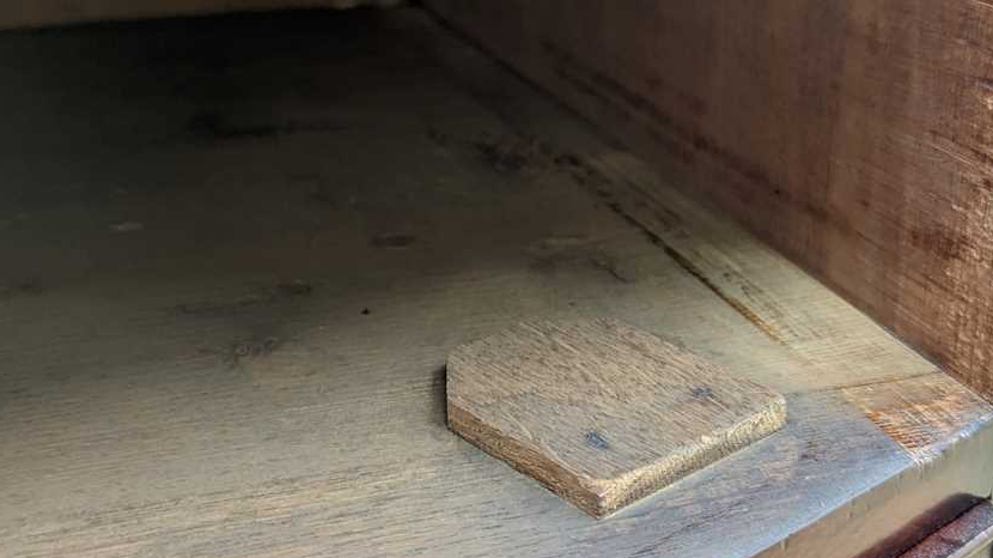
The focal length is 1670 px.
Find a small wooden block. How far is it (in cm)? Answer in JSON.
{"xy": [599, 408], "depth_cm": 23.9}
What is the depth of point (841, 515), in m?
0.227
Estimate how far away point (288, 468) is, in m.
0.227
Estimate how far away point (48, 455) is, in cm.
22.8
